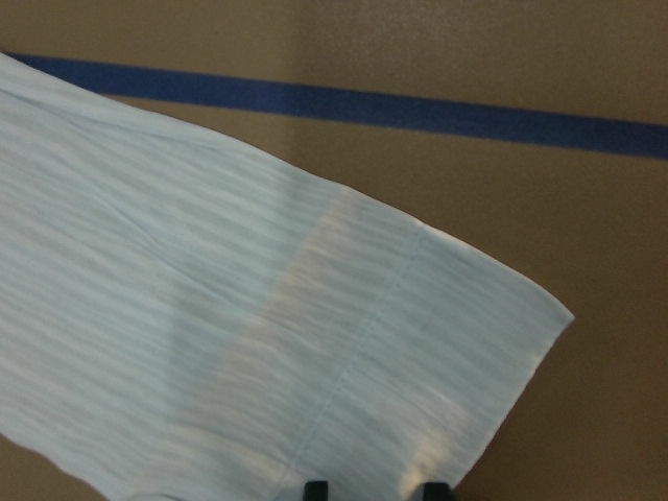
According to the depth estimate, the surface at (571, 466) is 151 mm from the camera.
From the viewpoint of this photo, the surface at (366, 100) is 151 mm away.
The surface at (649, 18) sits 144 mm from the camera.
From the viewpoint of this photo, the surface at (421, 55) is 149 mm away.
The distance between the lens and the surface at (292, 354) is 154 mm.
